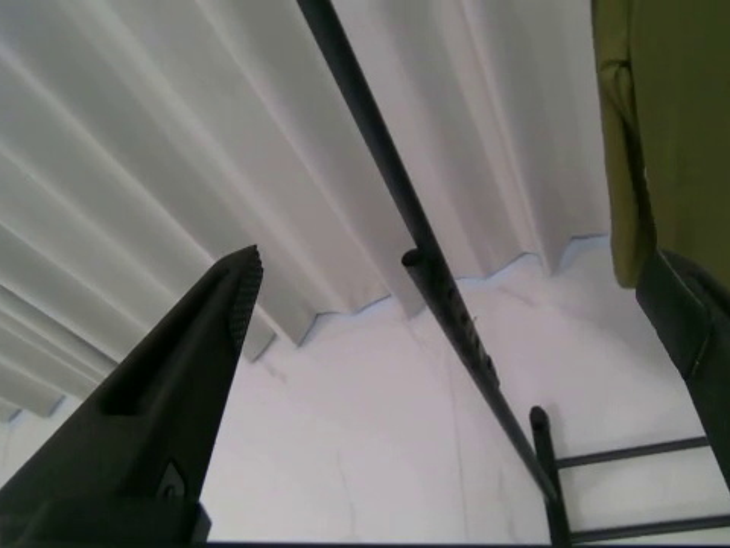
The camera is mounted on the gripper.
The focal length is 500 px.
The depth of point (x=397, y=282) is 138 cm.
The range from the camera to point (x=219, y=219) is 128 cm.
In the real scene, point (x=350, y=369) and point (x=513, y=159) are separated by 73 cm, point to point.
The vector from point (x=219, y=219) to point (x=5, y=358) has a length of 95 cm.
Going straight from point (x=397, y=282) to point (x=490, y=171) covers 40 cm.
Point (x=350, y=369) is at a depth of 142 cm.
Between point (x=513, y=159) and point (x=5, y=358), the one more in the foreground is point (x=513, y=159).
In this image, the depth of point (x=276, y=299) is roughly 147 cm.
